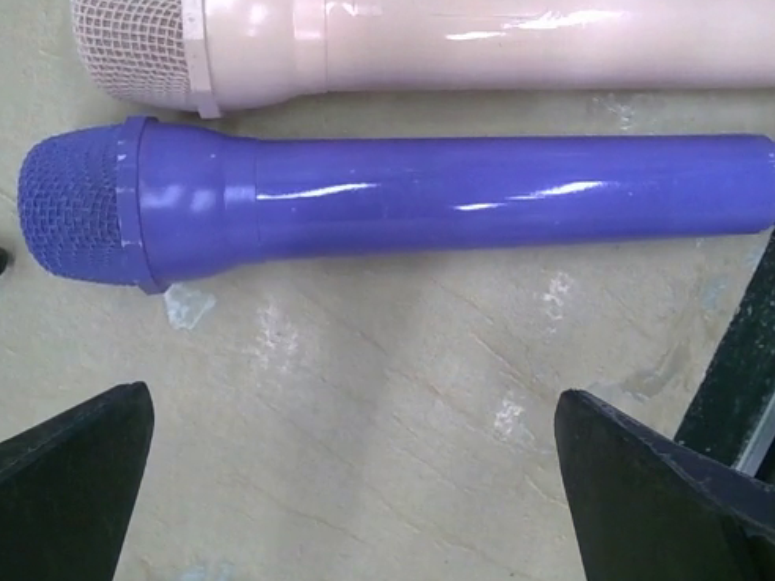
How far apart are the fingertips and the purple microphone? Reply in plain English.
Estimated at 6.6 centimeters.
